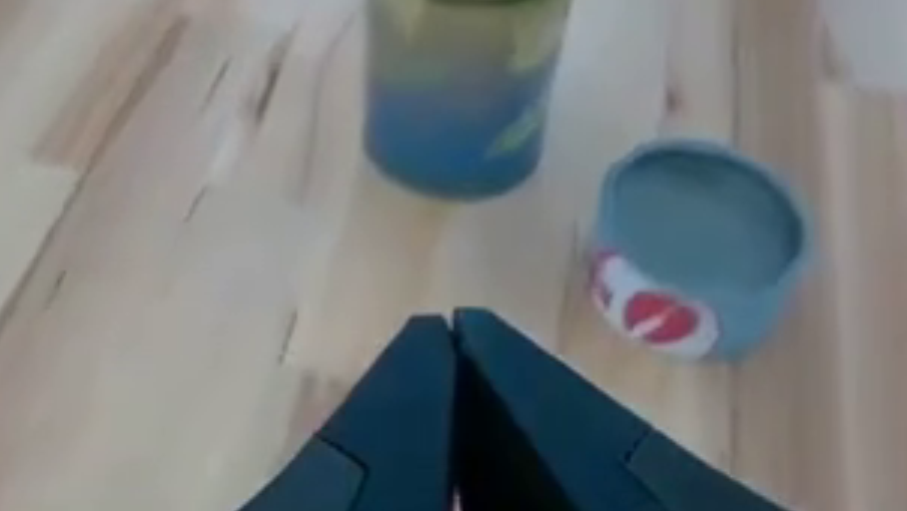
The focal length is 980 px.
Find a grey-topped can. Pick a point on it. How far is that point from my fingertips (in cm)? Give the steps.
Where the fingertips would meet: pixel (445, 355), depth ≈ 11.0 cm
Grey-topped can: pixel (701, 232), depth ≈ 30.6 cm
Forward = object depth - fingertip depth = 30.6 - 11.0 = 19.6 cm
Right of the fingertips ≈ 9.9 cm
Down from the fingertips ≈ -0.4 cm
Total distance = sqrt(forward^2 + right^2 + down^2) = sqrt(19.6^2 + 9.9^2 + (-0.4)^2) = 22.0 cm
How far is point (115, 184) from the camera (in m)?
0.35
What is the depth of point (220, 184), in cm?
35.1
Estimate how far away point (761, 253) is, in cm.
30.1
